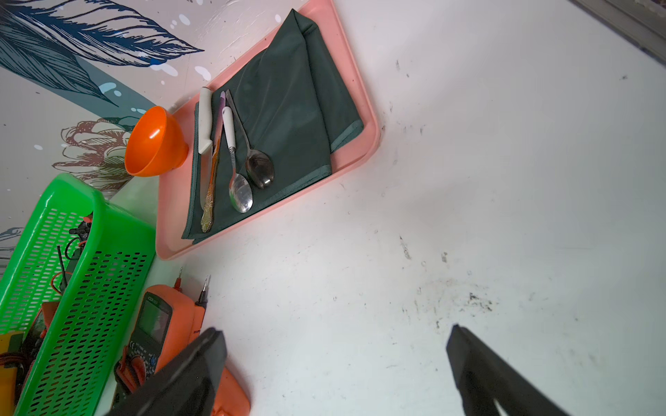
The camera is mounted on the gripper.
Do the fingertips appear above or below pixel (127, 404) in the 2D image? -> Above.
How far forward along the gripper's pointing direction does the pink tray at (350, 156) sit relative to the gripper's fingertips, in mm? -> About 195 millimetres.
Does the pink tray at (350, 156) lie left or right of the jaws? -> Right.
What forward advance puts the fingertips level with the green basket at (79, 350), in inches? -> About 5 inches.
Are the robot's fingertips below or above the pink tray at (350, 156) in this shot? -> Below.
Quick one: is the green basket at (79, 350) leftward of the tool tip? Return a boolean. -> True
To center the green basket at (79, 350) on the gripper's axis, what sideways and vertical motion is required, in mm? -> Left by 349 millimetres, down by 219 millimetres.
